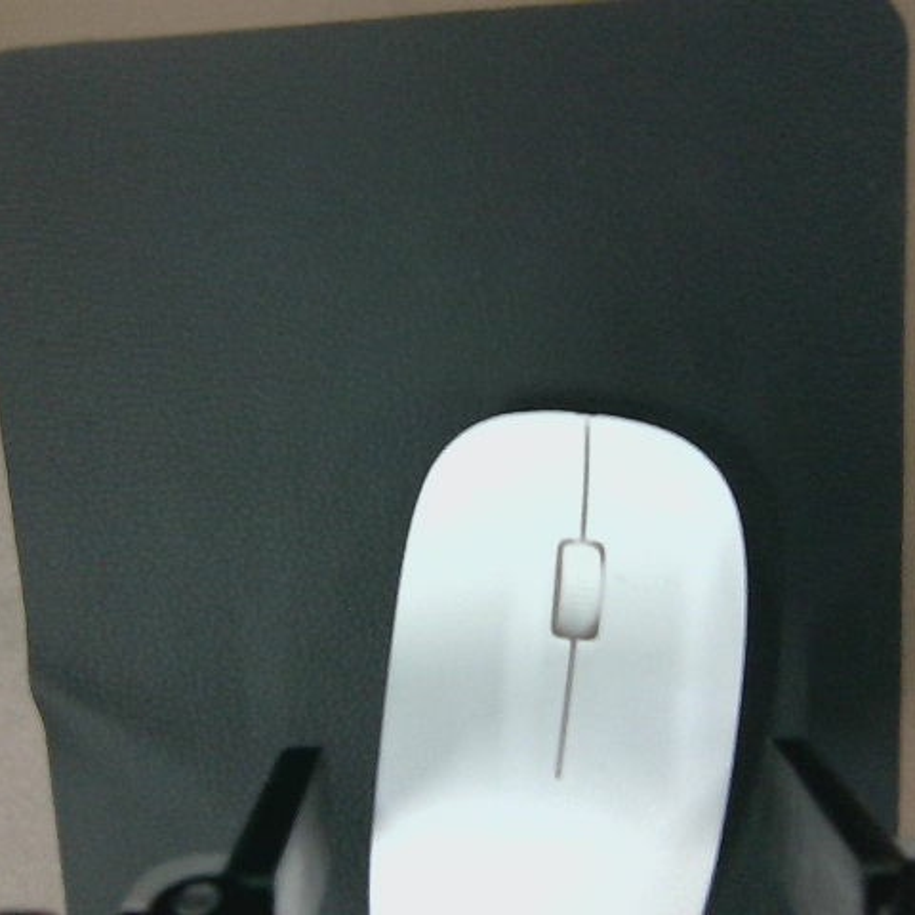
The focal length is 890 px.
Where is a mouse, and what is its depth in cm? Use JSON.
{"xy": [563, 687], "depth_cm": 14.6}
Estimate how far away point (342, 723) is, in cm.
17.2
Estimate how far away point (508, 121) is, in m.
0.15
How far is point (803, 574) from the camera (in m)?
0.16
